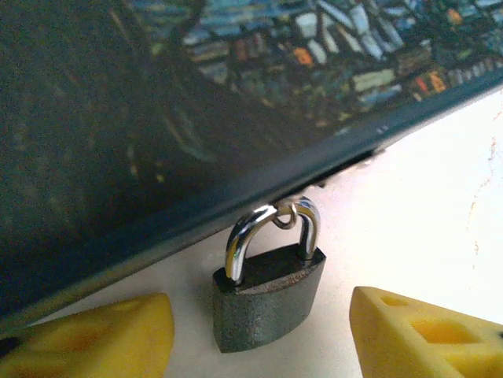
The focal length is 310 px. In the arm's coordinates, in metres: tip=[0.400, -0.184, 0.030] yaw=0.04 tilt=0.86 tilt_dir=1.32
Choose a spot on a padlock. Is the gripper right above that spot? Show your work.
Padlock: pixel (267, 295)
Going straight down, the gripper lands at: (257, 302)
Gap right in the image ~ -0.002 m
Gap up in the image ~ 0.001 m
Image right, in the arm's axes = (cos(yaw), sin(yaw)) = (cos(0.04), sin(0.04)) = (0.999, 0.040)
Image up, in the arm's axes = (-sin(yaw), cos(yaw)) = (-0.040, 0.999)
Move = gap right * image right + gap up * image up = -0.002 * (0.999, 0.040) + 0.001 * (-0.040, 0.999) = (-0.002, 0.001) m
Target = tip + move = (0.400, -0.184) + (-0.002, 0.001) = (0.398, -0.183) m
Distance to move = sqrt((-0.002)**2 + 0.001**2) = 0.002 m
Lined up (within 0.02 m)? 0.002 < 0.02, so yes
